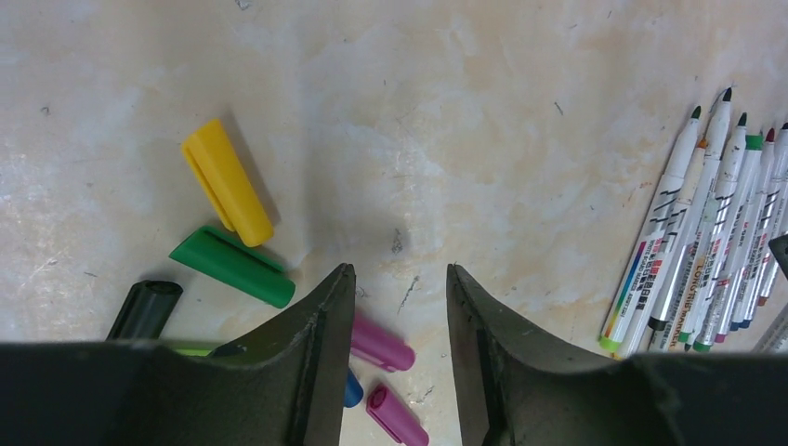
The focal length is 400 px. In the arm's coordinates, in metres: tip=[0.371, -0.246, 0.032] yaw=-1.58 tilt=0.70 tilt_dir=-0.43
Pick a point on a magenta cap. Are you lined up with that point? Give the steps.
Magenta cap: at (375, 346)
Going straight down, the gripper lands at: (386, 259)
Gap right in the picture ~ -0.006 m
Gap up in the picture ~ -0.037 m
Picture right, in the arm's axes = (cos(yaw), sin(yaw)) = (cos(-1.58), sin(-1.58)) = (-0.009, -1.000)
Picture up, in the arm's axes = (-sin(yaw), cos(yaw)) = (1.000, -0.009)
Move = gap right * picture right + gap up * picture up = -0.006 * (-0.009, -1.000) + (-0.037) * (1.000, -0.009) = (-0.037, 0.006) m
Goal = tip + move = (0.371, -0.246) + (-0.037, 0.006) = (0.334, -0.240) m
Distance to move = sqrt((-0.037)**2 + 0.006**2) = 0.037 m
Lined up (within 0.02 m)? 0.037 >= 0.02, so no
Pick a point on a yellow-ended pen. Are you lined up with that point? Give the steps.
Yellow-ended pen: at (206, 148)
Going straight down, the gripper lands at: (386, 259)
Gap right in the picture ~ -0.061 m
Gap up in the picture ~ 0.047 m
Picture right, in the arm's axes = (cos(yaw), sin(yaw)) = (cos(-1.58), sin(-1.58)) = (-0.009, -1.000)
Picture up, in the arm's axes = (-sin(yaw), cos(yaw)) = (1.000, -0.009)
Move = gap right * picture right + gap up * picture up = -0.061 * (-0.009, -1.000) + 0.047 * (1.000, -0.009) = (0.048, 0.061) m
Goal = tip + move = (0.371, -0.246) + (0.048, 0.061) = (0.419, -0.185) m
Distance to move = sqrt(0.048**2 + 0.061**2) = 0.078 m
Lined up (within 0.02 m)? 0.078 >= 0.02, so no
